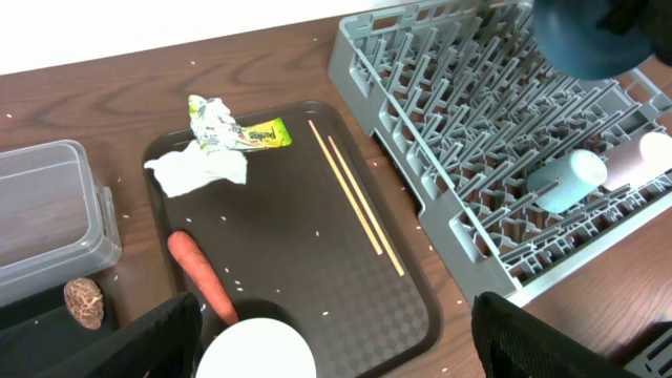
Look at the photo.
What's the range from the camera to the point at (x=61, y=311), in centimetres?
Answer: 37.7 centimetres
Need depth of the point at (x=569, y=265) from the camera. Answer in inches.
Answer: 19.0 inches
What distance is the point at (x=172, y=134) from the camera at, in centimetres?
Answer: 49.8 centimetres
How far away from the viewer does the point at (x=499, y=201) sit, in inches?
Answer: 21.1 inches
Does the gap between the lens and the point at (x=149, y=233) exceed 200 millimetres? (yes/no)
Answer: yes
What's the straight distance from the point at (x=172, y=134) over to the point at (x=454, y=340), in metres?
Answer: 0.483 metres
